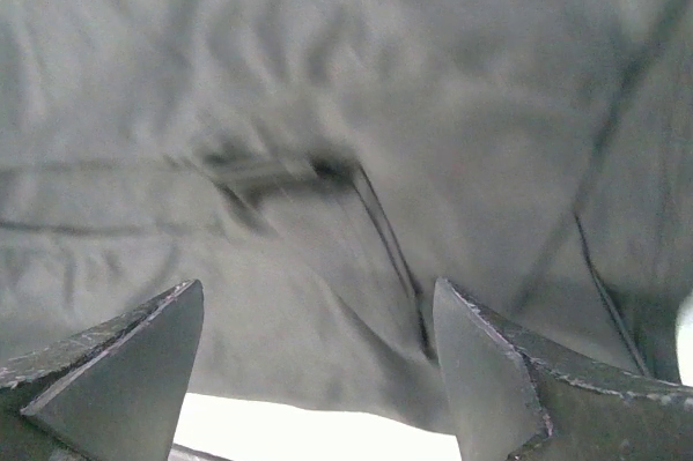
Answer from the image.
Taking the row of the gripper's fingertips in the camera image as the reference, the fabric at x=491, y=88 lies above it.
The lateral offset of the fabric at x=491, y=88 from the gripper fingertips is 7.0 centimeters right.
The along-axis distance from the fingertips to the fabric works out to 8.4 centimeters.
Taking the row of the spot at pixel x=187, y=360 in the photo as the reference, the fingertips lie above it.
